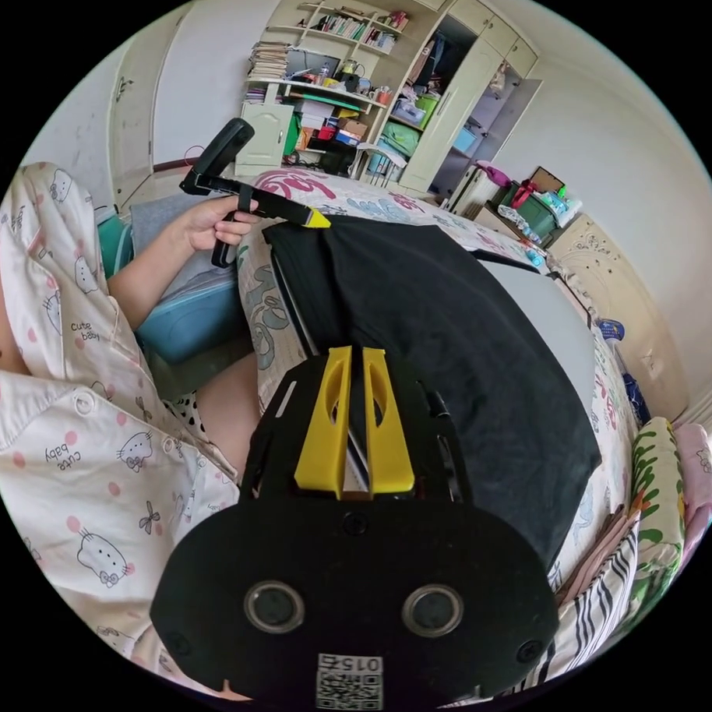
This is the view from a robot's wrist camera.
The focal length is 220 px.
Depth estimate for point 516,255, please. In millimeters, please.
The camera sees point 516,255 at a depth of 757 millimeters.

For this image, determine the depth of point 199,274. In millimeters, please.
Measured from the camera, point 199,274 is 372 millimeters away.

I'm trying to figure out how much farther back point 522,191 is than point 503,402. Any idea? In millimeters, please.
The depth of point 522,191 minus the depth of point 503,402 comes out to 947 millimeters.

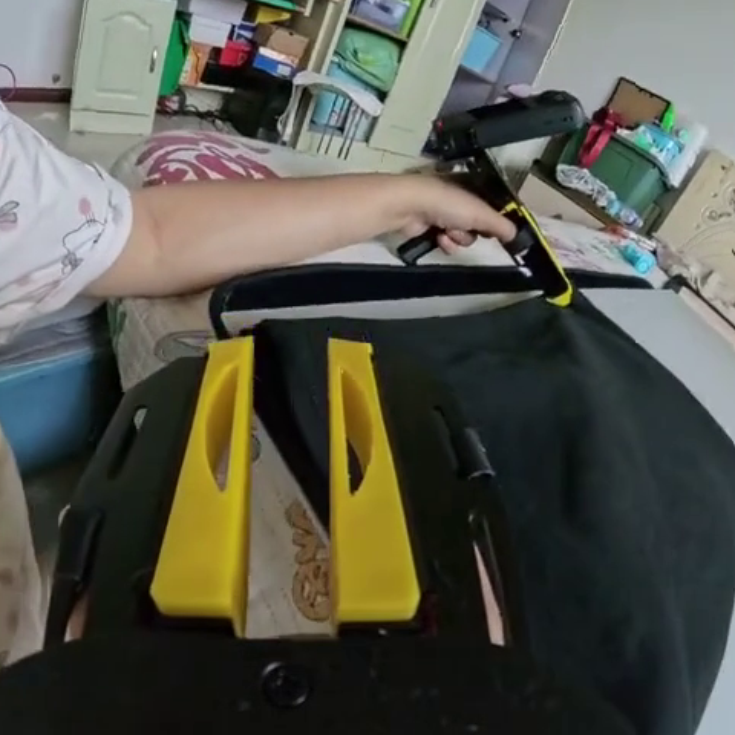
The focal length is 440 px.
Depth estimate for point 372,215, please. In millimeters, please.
The camera sees point 372,215 at a depth of 316 millimeters.

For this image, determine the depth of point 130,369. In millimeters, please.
Measured from the camera, point 130,369 is 293 millimeters away.

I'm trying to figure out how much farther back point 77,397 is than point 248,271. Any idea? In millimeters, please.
The depth of point 77,397 minus the depth of point 248,271 comes out to 134 millimeters.

